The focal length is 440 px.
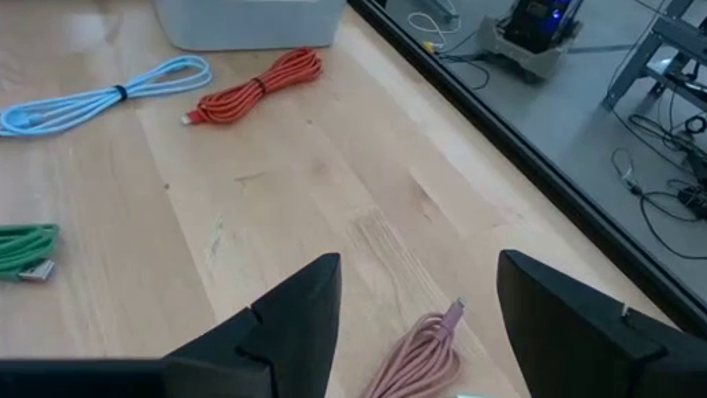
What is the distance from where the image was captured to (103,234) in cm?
28.3

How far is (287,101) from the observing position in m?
0.421

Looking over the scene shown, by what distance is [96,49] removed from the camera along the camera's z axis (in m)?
0.414

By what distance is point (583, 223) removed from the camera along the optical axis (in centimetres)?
38.1

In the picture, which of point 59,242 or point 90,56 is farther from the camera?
point 90,56

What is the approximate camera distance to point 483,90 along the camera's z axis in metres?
2.429

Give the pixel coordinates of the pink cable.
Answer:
(394, 367)

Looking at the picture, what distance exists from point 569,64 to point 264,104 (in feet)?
10.237

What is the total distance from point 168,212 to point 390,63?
1.040ft

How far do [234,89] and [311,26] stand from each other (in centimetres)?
13.3

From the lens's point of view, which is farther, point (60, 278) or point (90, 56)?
point (90, 56)

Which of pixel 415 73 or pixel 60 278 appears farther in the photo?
pixel 415 73

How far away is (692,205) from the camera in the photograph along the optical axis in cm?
203.4

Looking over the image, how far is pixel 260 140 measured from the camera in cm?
37.6

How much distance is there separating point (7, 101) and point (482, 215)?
0.380m

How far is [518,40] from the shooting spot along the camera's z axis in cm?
258.4

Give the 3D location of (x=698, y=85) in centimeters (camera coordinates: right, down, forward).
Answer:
(198.0, -65.2, 241.7)

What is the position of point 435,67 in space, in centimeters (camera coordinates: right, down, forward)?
(9.4, -15.0, 50.2)
